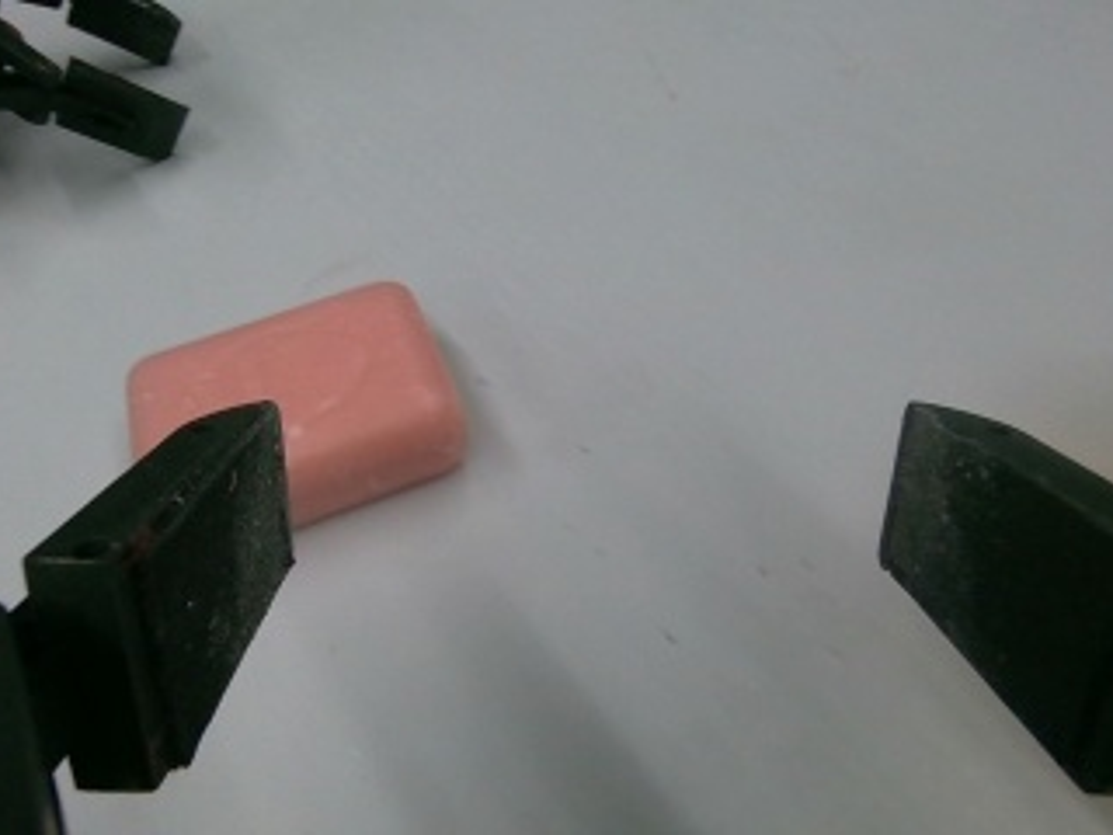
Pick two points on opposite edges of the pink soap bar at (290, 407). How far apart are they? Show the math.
Physical span: about 5.2 cm
Opposite edges: (262, 323), (326, 514)
Span in pixels = sqrt((326 - 262)^2 + (514 - 323)^2) = 201 px
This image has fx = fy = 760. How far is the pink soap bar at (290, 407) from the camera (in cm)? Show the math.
Distance = focal length * physical span / span in pixels = 760 * 5.2 / 201 = 19.7 cm
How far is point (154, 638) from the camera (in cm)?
6.8
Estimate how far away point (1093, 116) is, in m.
0.27
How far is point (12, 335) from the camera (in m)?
0.24
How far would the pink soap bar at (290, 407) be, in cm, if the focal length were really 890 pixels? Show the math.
Distance = focal length * physical span / span in pixels = 890 * 5.2 / 201 = 23.0 cm
